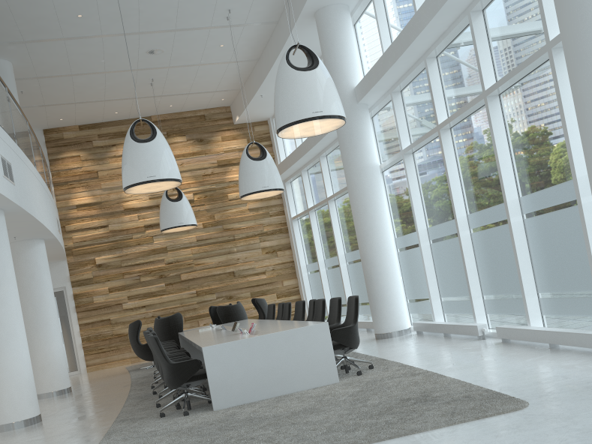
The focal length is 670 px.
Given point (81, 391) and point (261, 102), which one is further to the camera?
point (261, 102)

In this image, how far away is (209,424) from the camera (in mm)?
6578

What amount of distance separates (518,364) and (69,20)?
9.94 metres

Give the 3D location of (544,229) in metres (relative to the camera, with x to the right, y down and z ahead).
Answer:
(2.94, 0.09, 7.82)

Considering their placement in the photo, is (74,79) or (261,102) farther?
(261,102)

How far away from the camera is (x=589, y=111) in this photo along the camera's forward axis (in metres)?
5.10

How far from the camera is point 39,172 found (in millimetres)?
13205

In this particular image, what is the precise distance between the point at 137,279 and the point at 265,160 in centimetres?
734

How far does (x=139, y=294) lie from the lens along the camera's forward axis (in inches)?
723

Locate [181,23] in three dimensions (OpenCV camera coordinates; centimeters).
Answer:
(-224, -386, 1341)

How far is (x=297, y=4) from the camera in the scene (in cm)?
1268

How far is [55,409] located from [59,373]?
2.37 meters

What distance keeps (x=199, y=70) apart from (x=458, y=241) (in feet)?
28.0

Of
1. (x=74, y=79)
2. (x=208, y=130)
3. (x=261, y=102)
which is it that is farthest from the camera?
(x=208, y=130)

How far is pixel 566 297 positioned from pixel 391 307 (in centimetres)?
458

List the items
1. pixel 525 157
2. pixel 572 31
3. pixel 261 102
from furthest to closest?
1. pixel 261 102
2. pixel 525 157
3. pixel 572 31

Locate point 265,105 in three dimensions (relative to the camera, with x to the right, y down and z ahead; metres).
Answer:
(-0.82, -3.10, 18.09)

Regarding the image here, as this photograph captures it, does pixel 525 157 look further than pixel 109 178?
No

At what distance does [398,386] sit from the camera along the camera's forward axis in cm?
669

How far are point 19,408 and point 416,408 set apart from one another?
20.2ft

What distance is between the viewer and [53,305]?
1321 centimetres

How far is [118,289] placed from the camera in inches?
720

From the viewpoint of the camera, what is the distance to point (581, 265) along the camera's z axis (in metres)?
7.17
